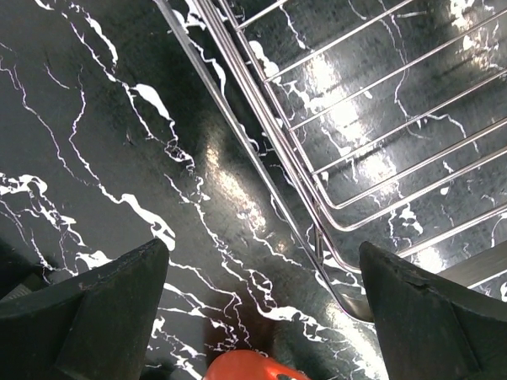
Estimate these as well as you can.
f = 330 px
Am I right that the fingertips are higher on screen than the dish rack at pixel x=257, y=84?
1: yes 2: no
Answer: 2
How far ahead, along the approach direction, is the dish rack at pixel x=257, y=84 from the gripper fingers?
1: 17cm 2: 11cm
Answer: 2
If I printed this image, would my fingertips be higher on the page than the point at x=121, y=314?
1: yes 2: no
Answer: 1
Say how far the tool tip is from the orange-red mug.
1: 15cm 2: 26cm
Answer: 1
